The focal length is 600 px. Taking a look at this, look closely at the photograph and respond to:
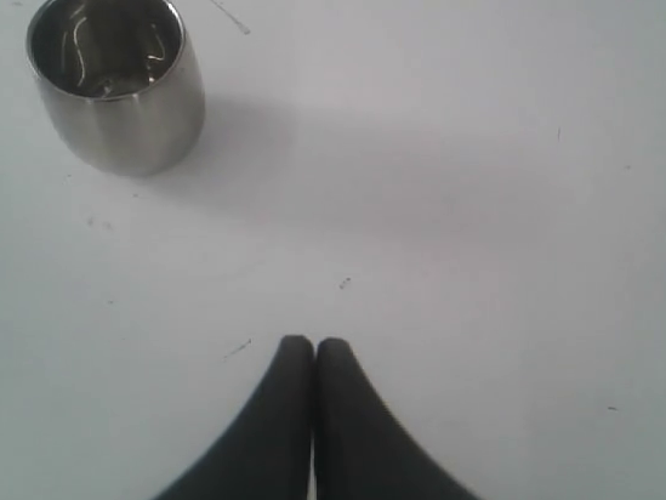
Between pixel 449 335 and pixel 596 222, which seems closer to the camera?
pixel 449 335

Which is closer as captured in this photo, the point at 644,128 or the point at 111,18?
the point at 111,18

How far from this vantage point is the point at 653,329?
0.327m

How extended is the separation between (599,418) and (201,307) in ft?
0.683

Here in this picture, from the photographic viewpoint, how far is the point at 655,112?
1.281 feet

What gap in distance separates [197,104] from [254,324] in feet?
0.397

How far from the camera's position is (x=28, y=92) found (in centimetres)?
36.1

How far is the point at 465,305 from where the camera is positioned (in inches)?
12.76

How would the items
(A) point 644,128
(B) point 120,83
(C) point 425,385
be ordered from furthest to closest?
1. (A) point 644,128
2. (B) point 120,83
3. (C) point 425,385

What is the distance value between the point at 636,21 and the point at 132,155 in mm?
354

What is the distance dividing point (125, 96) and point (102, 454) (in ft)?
0.540

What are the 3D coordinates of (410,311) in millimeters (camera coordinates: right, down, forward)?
(41, 33, 320)

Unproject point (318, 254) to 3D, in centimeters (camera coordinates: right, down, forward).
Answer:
(-0.8, 0.2, 33.0)

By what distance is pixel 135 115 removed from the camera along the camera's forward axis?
281 mm

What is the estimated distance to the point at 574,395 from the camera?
0.308m

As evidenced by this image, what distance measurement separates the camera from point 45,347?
0.975 ft

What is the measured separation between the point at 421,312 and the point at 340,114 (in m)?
0.135

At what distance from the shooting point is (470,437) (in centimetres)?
29.5

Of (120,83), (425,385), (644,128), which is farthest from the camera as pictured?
(644,128)

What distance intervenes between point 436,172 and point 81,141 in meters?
0.197

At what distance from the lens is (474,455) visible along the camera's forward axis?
0.958 ft

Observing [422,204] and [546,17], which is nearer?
[422,204]

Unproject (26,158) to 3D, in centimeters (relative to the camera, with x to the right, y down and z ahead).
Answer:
(-17.6, -5.2, 34.1)
